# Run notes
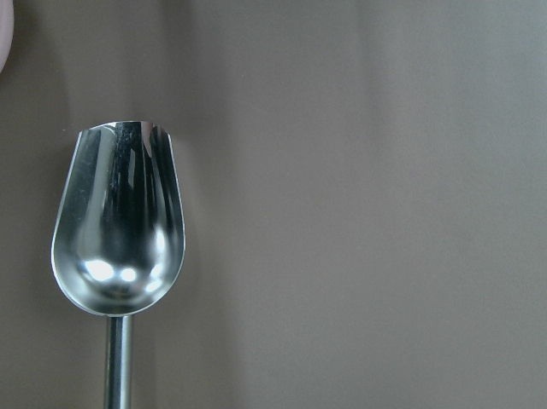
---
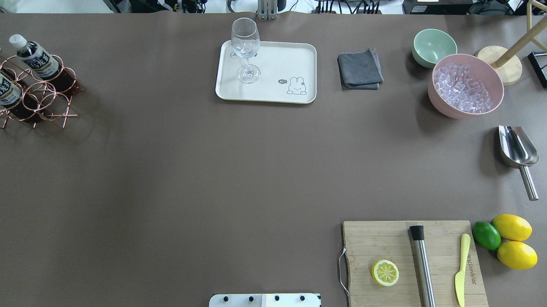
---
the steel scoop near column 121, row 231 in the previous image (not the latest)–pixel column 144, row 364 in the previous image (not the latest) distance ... 0.13 m
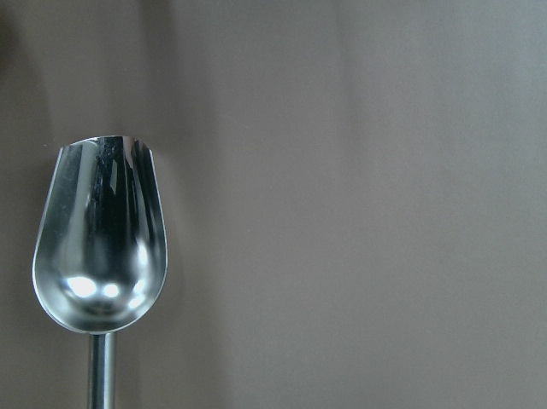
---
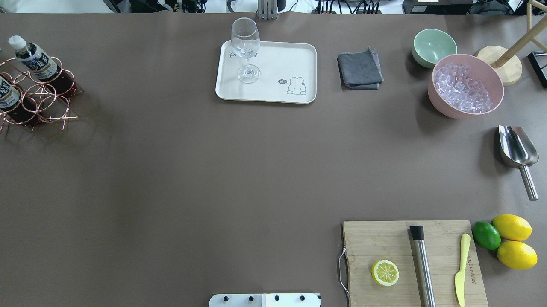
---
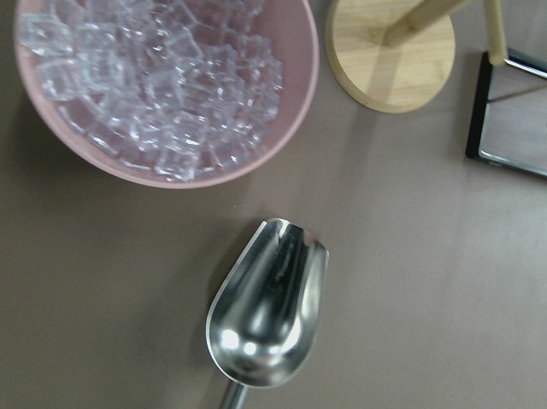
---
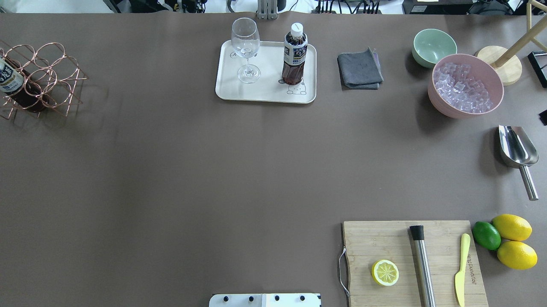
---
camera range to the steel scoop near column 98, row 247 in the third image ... 0.30 m
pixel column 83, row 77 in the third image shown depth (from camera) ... 0.32 m
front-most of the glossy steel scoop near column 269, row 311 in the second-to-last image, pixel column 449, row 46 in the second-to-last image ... The glossy steel scoop near column 269, row 311 in the second-to-last image
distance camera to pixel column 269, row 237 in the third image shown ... 0.34 m
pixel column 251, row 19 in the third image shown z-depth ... 0.32 m
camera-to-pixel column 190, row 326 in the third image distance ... 0.34 m
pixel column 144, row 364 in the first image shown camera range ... 0.34 m
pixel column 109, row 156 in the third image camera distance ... 0.31 m
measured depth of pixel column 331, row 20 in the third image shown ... 0.32 m
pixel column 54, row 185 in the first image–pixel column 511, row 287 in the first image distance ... 0.40 m
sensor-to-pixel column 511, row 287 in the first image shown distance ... 0.34 m
